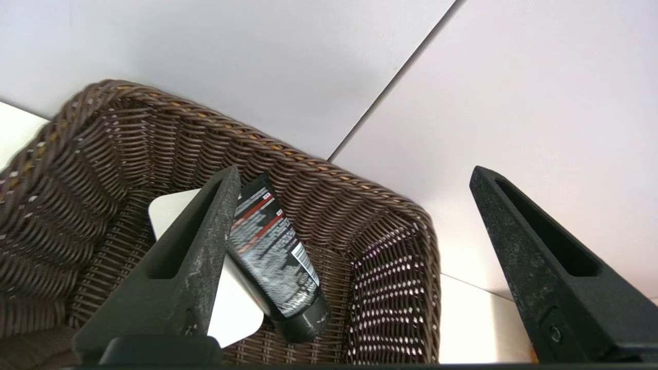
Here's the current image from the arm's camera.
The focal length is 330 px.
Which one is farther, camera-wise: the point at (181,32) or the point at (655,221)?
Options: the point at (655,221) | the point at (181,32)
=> the point at (655,221)
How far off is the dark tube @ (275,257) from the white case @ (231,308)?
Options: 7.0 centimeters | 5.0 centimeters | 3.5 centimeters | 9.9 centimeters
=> 5.0 centimeters
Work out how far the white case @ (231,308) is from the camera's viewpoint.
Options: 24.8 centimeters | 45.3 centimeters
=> 24.8 centimeters
